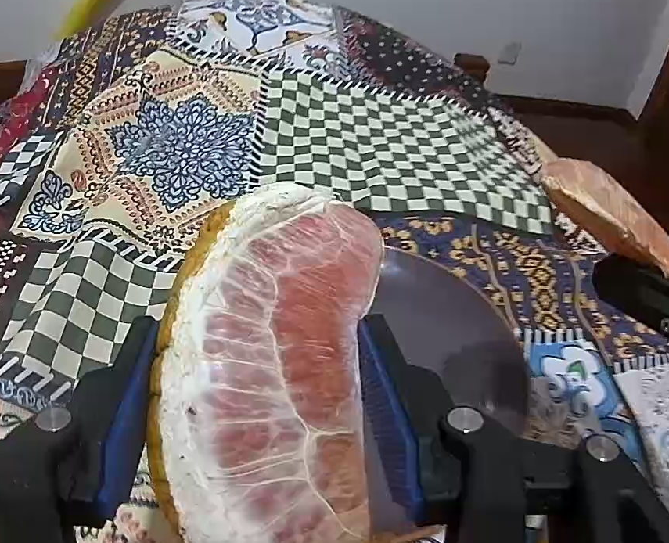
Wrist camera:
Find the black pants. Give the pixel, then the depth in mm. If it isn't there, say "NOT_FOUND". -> NOT_FOUND
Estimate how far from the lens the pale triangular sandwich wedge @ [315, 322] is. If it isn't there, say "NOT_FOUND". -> NOT_FOUND
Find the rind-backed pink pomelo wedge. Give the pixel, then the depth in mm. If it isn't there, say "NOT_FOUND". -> [277, 375], 102 mm
